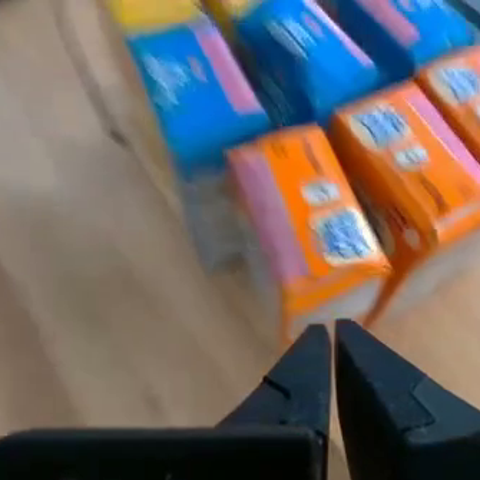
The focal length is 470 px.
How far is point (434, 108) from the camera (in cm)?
20.3
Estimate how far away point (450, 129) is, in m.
0.20
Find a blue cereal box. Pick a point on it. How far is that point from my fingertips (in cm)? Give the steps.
Where the fingertips would meet: at (336, 337), depth ≈ 10.9 cm
Blue cereal box: at (211, 115), depth ≈ 18.8 cm
Ahead = object depth − fingertip depth = 18.8 − 10.9 = 7.9 cm
Right of the fingertips ≈ -4.3 cm
Down from the fingertips ≈ -7.6 cm
Distance = √(ahead² + right² + down²) = √(7.9² + (-4.3)² + (-7.6)²) = 11.8 cm
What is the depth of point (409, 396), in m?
0.07
